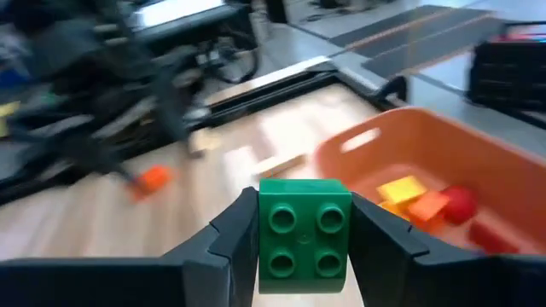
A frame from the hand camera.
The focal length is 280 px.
extra depth of point [367, 174] over point [58, 275]: 0.309 m
depth reading for point [531, 16]: 2.482 m
camera depth of point [346, 31]: 3.381 m
more distant of the green four-stud block at [304, 232] / point [432, 20]: Point [432, 20]
depth reading for point [224, 146]: 0.503 m
point [500, 27] observed depth: 1.600 m
